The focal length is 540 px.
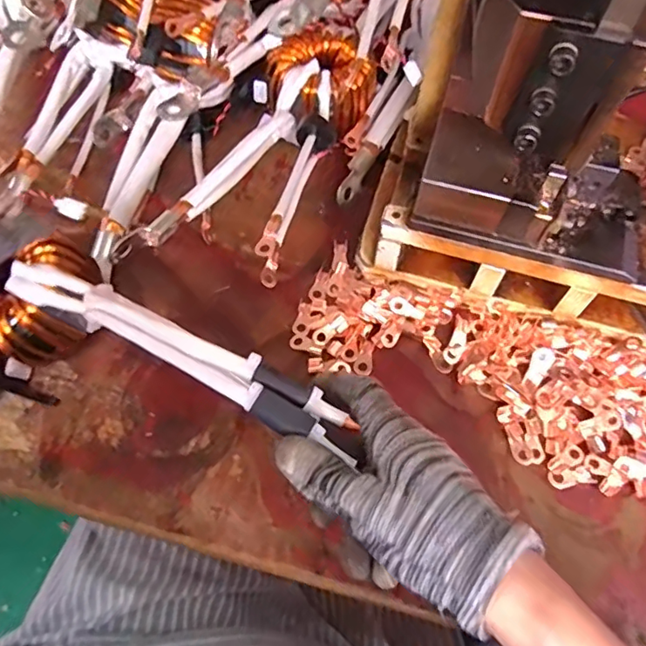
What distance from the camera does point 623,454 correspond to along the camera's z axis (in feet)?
1.068

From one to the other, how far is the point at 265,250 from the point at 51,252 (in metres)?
0.122

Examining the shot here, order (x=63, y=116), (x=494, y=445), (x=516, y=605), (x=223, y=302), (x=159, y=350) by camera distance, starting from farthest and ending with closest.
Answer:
(x=63, y=116) > (x=223, y=302) > (x=494, y=445) > (x=159, y=350) > (x=516, y=605)

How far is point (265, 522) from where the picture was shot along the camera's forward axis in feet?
1.007

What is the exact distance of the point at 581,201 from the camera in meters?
0.328

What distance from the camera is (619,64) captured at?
0.215m

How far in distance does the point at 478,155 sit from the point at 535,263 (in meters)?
0.074

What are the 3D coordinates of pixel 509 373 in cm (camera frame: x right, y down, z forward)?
(12.0, 3.2, 35.1)

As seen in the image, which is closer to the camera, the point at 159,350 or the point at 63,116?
the point at 159,350

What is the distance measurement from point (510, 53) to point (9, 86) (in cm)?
40.5

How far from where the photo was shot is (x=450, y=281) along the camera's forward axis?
374 mm

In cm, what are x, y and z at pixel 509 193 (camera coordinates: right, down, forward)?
(10.2, -7.1, 29.6)

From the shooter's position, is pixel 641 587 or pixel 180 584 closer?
pixel 641 587

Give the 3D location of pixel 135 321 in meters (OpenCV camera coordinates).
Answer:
(-0.105, -0.001, 0.302)

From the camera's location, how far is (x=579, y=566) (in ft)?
0.983

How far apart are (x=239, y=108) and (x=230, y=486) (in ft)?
0.963

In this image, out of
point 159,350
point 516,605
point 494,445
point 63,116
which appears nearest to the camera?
point 516,605

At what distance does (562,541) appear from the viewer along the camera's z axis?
30.6 centimetres

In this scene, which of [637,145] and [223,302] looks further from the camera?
[637,145]

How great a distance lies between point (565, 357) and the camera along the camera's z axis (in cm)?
35.0

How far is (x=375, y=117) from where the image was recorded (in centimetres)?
42.6

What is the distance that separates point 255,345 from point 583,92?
23.1cm

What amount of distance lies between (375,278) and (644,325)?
0.180 m
